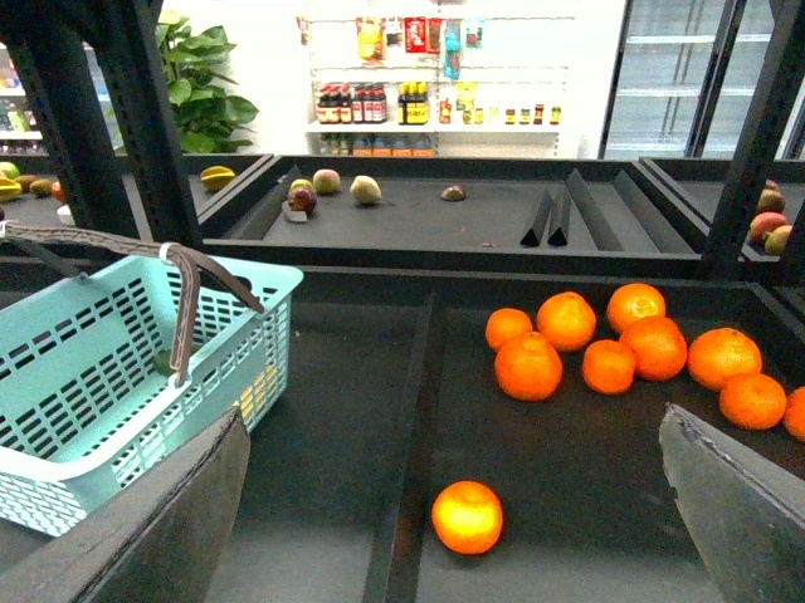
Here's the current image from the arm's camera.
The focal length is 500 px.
| required jaw opening for the lone orange seen at <466, 515> | 8 cm. |
| sensor-to-lone orange seen at <466, 515> distance | 51 cm. |
| the basket seen at <76, 378> depth from viewpoint | 65 cm. |
| the lone orange seen at <466, 515> → the basket seen at <76, 378> length | 53 cm. |
